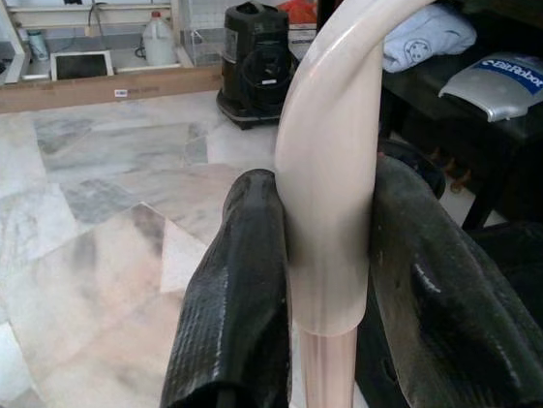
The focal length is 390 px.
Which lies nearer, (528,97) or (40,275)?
(528,97)

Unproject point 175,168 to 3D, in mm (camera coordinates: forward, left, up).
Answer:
(1286, 311, 118)

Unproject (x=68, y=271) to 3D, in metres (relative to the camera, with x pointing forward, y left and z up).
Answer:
(0.962, 0.488, -0.162)

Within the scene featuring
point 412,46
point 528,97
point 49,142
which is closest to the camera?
point 528,97

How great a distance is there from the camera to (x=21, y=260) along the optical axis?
3.226 feet

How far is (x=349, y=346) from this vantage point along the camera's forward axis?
0.378 feet

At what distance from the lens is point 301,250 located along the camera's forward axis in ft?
0.288

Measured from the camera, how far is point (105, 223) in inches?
42.77

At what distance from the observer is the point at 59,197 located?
1159 mm

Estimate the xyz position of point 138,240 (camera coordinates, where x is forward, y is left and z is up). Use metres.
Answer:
(1.041, 0.347, -0.095)

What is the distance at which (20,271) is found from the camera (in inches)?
37.75

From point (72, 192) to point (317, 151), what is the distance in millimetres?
1259

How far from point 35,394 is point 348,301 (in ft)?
2.849

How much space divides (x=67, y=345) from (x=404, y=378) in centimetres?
91.0

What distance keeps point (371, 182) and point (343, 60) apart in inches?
1.08

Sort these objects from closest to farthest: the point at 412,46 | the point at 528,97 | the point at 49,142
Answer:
the point at 528,97 → the point at 412,46 → the point at 49,142

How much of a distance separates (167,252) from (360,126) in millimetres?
995

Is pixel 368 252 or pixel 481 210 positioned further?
pixel 481 210

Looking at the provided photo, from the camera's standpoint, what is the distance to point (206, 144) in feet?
4.578

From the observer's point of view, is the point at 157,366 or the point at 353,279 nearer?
the point at 353,279

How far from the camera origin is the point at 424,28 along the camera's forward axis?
0.905m

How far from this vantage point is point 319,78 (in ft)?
0.214

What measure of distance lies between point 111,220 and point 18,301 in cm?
28.8
